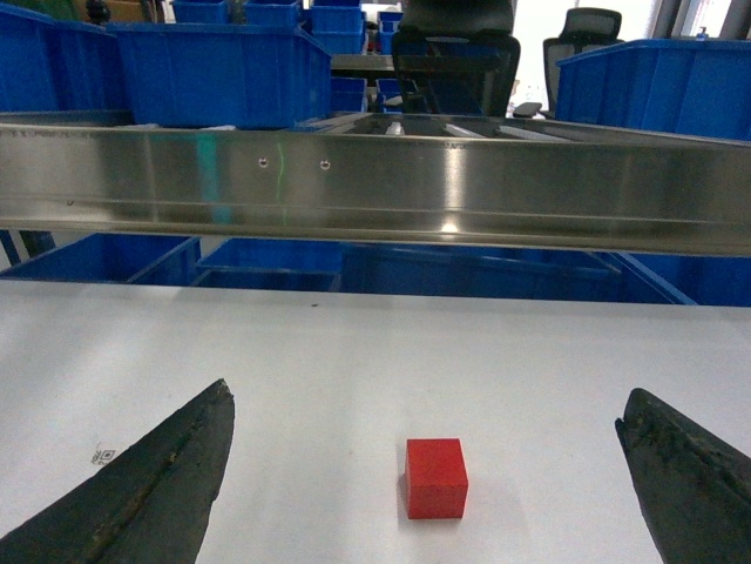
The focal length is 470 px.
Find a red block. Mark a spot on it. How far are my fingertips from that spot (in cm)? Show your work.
Where the fingertips would meet: at (430, 400), depth ≈ 10.1 cm
Red block: at (437, 472), depth ≈ 28.3 cm
Ahead = object depth − fingertip depth = 28.3 − 10.1 = 18.2 cm
Right of the fingertips ≈ 2.0 cm
Down from the fingertips ≈ 8.5 cm
Straight-line distance = √(ahead² + right² + down²) = √(18.2² + 2.0² + 8.5²) = 20.2 cm
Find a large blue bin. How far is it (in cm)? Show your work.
Position in the image: (249, 76)
Edges: (125, 73), (328, 79)
Apparent span = √((328 − 125)² + (79 − 73)²) = 203 px
Physical span ≈ 38.8 cm
Depth = focal length × physical span / apparent span = 470 × 38.8 / 203 = 89.8 cm
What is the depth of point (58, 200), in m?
0.46
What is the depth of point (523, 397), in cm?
39.5
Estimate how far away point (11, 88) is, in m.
0.72
